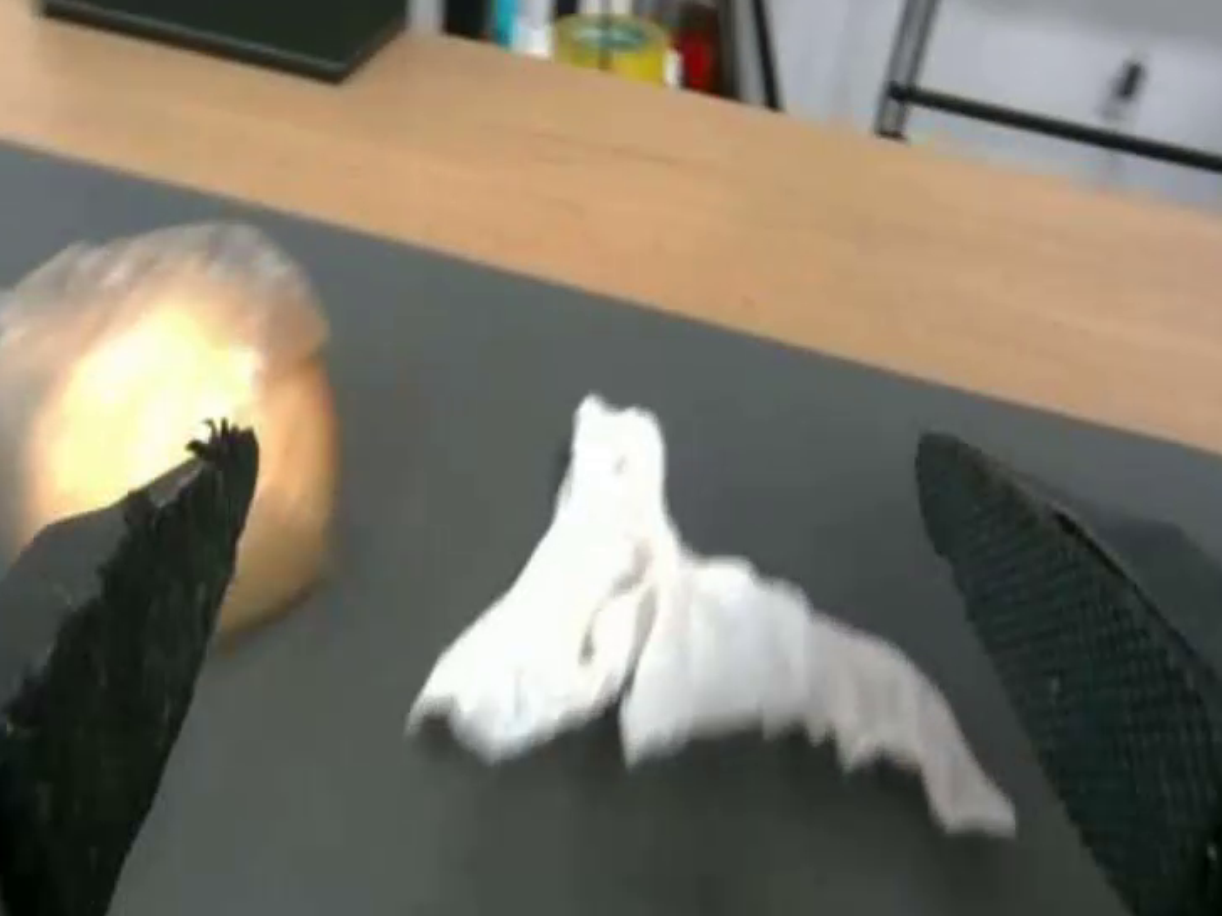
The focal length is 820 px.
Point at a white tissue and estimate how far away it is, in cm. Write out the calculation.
Pixel: (725, 647)
Opposite edges: (526, 568), (1004, 835)
Apparent size = √((1004 - 526)² + (835 - 568)²) = 548 px
Actual size ≈ 12.4 cm
Distance from the camera = focal length · actual size / apparent size = 820 · 12.4 / 548 = 18.6 cm
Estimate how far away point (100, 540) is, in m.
0.090
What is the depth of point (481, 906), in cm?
16.8
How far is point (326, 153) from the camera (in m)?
0.416
